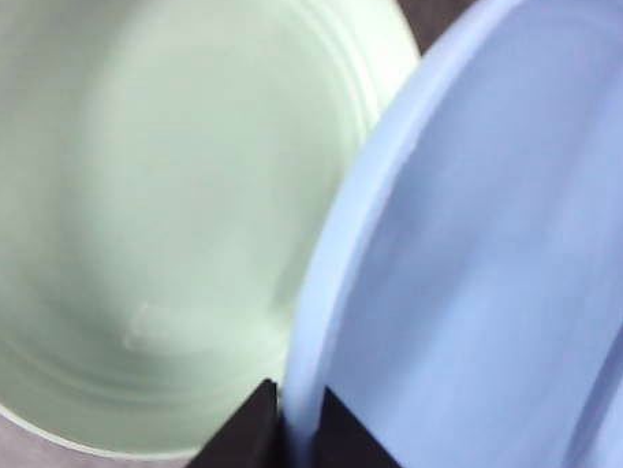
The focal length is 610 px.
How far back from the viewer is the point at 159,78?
0.23 m

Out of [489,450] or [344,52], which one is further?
[344,52]

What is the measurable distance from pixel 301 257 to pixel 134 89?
9.3 cm

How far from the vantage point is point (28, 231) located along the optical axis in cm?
21.5

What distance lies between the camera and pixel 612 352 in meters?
0.22

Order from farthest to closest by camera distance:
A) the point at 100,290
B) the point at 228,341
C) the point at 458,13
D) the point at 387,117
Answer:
the point at 458,13, the point at 228,341, the point at 100,290, the point at 387,117

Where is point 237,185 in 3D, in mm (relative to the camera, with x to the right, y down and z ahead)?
(-31, -20, 252)

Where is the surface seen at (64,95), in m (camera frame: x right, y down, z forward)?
(-0.086, -0.048, 0.214)

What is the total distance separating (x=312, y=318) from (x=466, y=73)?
69 millimetres

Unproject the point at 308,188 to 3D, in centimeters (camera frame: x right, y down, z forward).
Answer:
(-0.1, -1.9, 25.5)

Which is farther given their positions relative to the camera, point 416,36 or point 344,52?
point 416,36

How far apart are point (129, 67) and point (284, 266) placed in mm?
98

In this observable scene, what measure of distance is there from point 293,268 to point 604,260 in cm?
11.6

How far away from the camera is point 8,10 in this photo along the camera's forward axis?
0.19m

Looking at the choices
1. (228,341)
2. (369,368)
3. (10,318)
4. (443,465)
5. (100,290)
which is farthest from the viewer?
(228,341)

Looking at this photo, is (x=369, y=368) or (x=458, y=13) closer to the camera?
(x=369, y=368)

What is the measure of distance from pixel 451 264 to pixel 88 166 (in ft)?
0.45

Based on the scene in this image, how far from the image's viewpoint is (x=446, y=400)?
174mm

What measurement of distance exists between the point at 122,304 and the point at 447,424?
13.1 centimetres

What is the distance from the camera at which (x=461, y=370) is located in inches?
6.95

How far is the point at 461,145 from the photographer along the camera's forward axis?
5.84 inches

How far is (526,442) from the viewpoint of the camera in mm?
210

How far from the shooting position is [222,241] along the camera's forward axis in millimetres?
254
